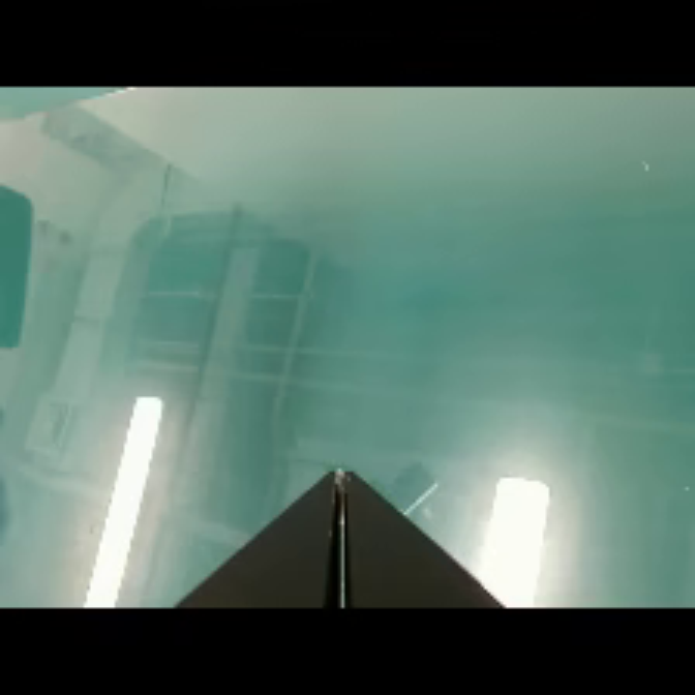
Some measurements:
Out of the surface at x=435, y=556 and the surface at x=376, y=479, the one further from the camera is the surface at x=376, y=479.
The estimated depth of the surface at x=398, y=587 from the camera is 4.3 inches.
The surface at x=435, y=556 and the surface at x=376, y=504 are 1.1 inches apart.
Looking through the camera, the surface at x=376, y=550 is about 4.9 inches away.
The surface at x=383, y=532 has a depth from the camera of 5.2 inches.
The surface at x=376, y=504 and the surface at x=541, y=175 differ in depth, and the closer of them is the surface at x=376, y=504.
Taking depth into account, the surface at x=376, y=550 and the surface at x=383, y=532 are 0.3 inches apart.
